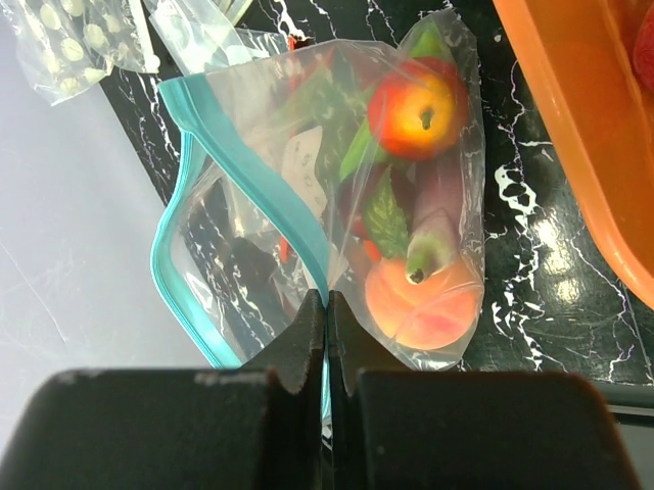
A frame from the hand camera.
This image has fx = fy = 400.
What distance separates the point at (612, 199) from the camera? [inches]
About 5.2 inches.
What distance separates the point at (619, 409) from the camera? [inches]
About 13.2 inches.
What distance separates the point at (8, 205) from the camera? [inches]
About 22.2 inches.
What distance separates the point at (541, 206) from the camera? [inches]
About 12.0 inches.
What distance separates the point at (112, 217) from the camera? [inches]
About 25.8 inches.
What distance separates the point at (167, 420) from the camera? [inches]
About 1.2 inches.
